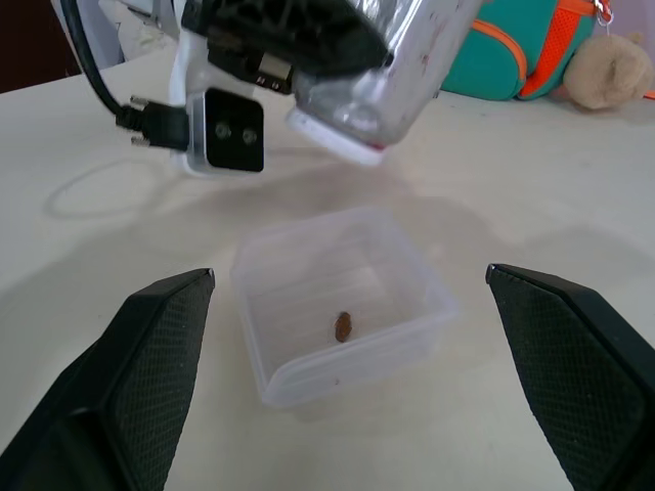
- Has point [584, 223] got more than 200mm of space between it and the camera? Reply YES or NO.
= YES
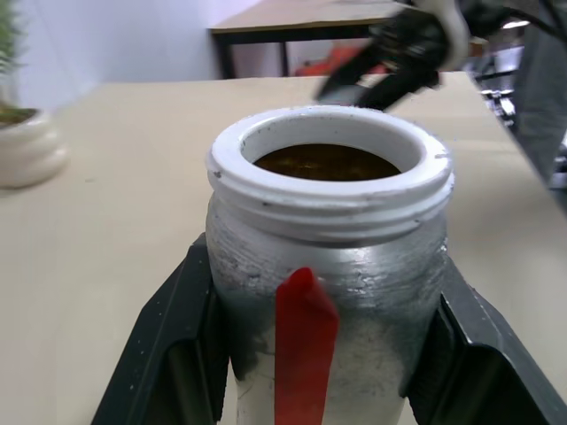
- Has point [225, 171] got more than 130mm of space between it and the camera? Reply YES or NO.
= NO
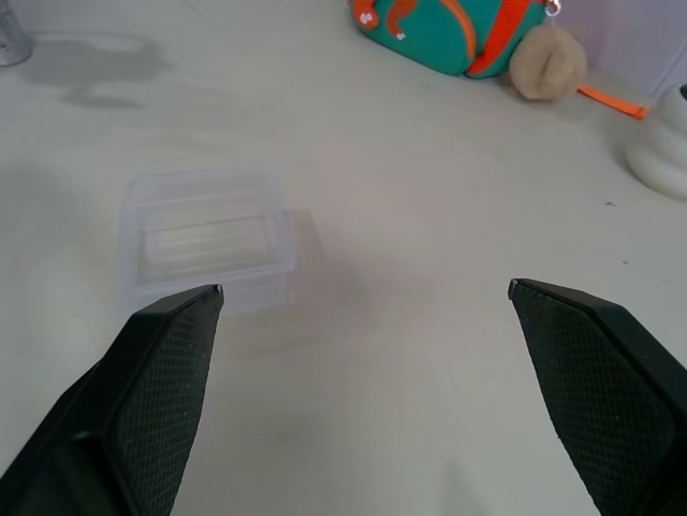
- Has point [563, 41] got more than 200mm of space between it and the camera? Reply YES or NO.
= YES
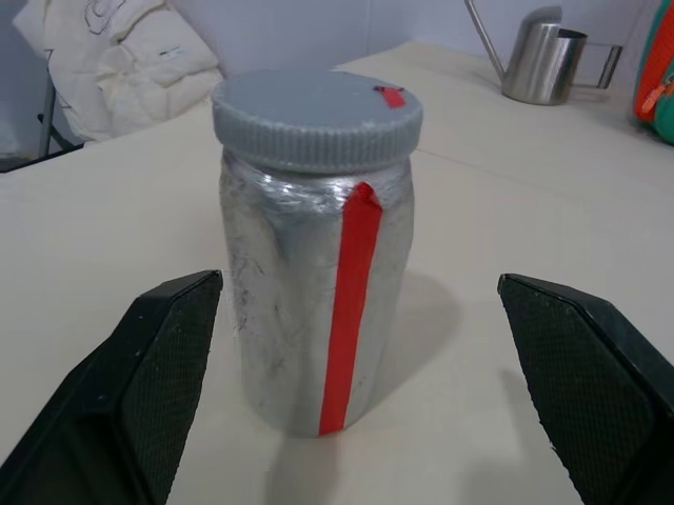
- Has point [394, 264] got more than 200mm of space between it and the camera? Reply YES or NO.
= NO
